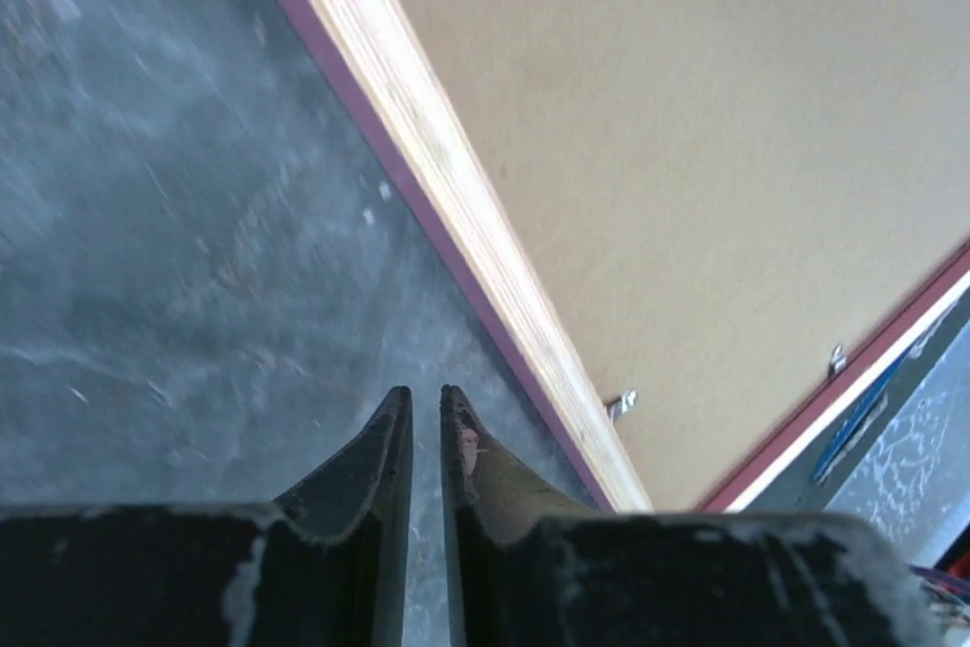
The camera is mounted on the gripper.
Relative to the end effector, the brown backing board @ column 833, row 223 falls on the right.
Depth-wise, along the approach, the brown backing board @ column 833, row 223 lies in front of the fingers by 10.9 centimetres.
